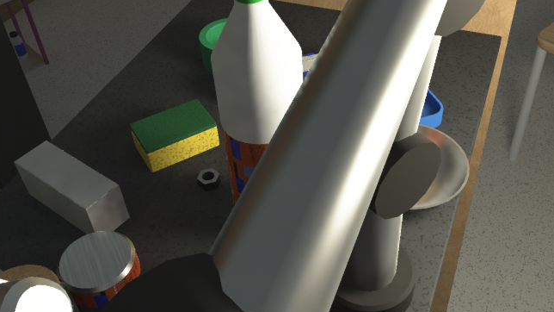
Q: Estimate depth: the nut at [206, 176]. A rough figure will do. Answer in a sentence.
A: The distance from the camera to the nut at [206, 176] comes out to 80 cm.
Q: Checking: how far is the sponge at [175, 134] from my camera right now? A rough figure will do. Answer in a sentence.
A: From where the picture was taken, the sponge at [175, 134] is about 81 cm away.
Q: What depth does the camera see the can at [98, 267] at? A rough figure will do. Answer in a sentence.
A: Looking through the camera, the can at [98, 267] is about 66 cm away.
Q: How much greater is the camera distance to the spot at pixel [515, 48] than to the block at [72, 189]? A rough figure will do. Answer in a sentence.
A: The spot at pixel [515, 48] is more remote from the camera than the block at [72, 189] by 172 cm.
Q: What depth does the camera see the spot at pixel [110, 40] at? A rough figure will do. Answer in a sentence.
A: The spot at pixel [110, 40] appears at a camera distance of 266 cm.
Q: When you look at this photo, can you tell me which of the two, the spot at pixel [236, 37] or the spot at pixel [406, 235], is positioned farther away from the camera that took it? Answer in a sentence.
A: Of the pair the spot at pixel [236, 37] and the spot at pixel [406, 235], the one farther out is the spot at pixel [406, 235].
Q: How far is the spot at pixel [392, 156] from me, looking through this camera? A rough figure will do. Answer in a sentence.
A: Measured from the camera, the spot at pixel [392, 156] is 48 cm away.
